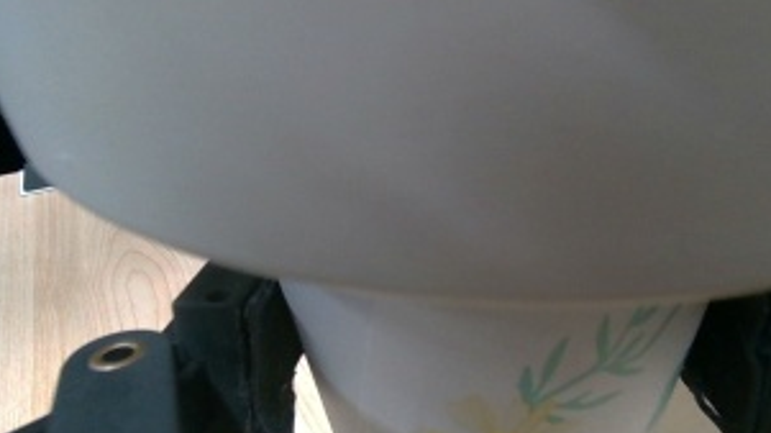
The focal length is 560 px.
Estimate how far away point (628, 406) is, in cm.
6.9
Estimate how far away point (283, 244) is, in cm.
4.4
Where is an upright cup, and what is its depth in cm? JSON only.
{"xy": [498, 416], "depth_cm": 6.6}
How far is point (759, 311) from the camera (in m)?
0.070
